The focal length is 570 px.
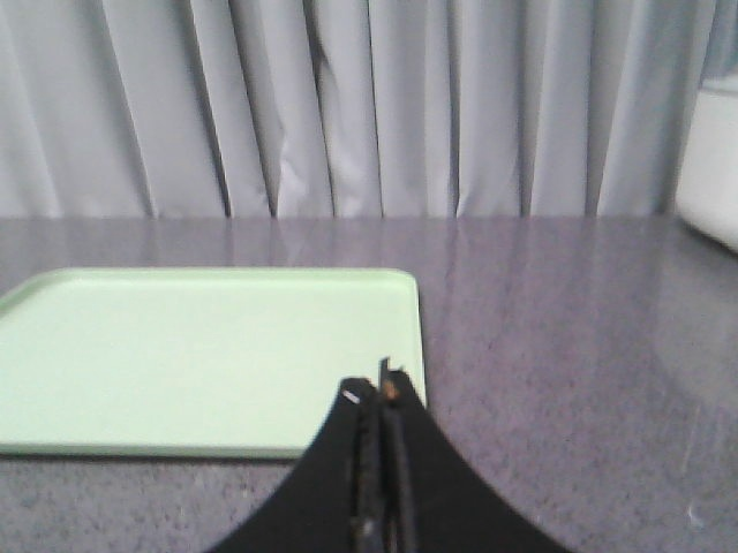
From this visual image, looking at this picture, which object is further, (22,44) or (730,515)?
(22,44)

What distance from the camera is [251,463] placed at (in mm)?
330

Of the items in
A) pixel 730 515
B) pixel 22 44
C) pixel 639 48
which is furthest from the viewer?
pixel 22 44

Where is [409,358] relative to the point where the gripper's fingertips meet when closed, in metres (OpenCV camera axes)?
(0.031, 0.041, 0.313)

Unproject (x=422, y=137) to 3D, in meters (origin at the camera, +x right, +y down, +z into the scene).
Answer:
(0.078, -0.172, 0.776)

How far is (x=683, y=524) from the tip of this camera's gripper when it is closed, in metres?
0.245

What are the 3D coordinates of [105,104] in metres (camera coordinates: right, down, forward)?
(-0.348, -0.213, 0.768)

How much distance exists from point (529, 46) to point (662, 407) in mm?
500

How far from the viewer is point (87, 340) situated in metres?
0.466

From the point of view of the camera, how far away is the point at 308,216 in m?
0.811

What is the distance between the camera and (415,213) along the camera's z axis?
811mm

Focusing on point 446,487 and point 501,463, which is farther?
point 501,463

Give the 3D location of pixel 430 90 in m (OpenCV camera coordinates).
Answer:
(0.086, -0.227, 0.746)

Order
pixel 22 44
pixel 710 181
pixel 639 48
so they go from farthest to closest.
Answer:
1. pixel 22 44
2. pixel 639 48
3. pixel 710 181

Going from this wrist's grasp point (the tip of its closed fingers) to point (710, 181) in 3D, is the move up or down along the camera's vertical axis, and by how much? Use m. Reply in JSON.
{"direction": "up", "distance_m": 0.119}

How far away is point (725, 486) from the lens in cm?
30.4

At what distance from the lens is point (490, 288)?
0.556 metres

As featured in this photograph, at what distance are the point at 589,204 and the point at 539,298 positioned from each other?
1.065 ft

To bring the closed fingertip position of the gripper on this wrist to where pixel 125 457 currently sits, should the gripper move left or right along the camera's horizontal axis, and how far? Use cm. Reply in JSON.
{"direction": "left", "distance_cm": 14.5}

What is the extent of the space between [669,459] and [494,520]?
1.029 feet

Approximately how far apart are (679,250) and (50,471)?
63.9cm

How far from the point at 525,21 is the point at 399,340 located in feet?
1.535

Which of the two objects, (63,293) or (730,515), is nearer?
(730,515)

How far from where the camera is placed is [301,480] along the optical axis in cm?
7.6

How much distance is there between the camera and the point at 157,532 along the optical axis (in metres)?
0.285

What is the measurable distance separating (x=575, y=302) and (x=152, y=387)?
0.367m

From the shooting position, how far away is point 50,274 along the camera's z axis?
22.69 inches
